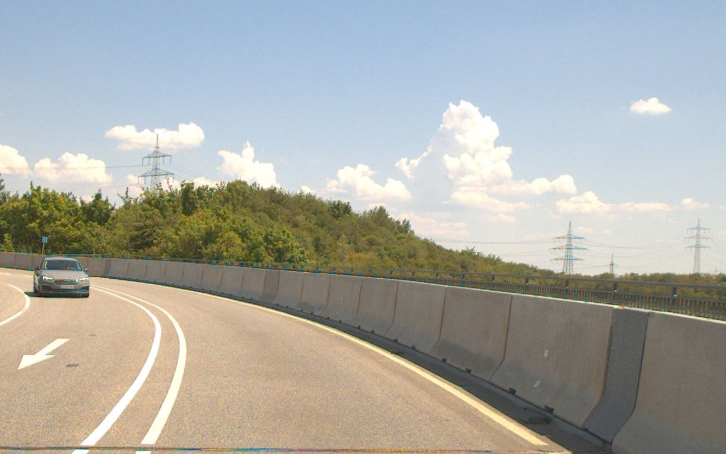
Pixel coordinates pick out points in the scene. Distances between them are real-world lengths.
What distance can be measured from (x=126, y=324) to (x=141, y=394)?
1172 centimetres

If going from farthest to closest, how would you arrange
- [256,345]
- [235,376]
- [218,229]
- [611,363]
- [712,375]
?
[218,229] → [256,345] → [235,376] → [611,363] → [712,375]

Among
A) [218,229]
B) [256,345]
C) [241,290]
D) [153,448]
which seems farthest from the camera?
[218,229]

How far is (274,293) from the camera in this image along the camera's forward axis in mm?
33813

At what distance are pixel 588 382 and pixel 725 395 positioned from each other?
280 centimetres

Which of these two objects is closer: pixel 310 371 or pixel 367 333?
pixel 310 371

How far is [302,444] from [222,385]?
392cm

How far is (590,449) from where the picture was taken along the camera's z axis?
8.58 m

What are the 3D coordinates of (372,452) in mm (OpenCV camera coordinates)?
(78, 1833, 8267)

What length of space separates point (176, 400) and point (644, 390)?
5178 millimetres

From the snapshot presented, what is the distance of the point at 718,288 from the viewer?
533 inches

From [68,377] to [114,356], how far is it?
2783mm

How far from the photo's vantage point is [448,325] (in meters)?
15.9

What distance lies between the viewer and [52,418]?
947cm

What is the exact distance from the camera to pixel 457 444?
8718 mm

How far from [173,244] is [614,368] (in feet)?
197

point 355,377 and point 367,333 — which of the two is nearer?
point 355,377

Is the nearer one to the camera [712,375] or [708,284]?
[712,375]

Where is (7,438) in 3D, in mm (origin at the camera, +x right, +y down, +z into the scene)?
(-3128, 1776, 8320)

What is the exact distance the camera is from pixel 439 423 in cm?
981

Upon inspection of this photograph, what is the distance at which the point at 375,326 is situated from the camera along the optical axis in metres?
20.8

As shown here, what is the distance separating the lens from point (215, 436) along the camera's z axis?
872 cm

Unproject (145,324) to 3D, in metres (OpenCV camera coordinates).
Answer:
(-5.17, 2.21, 22.83)
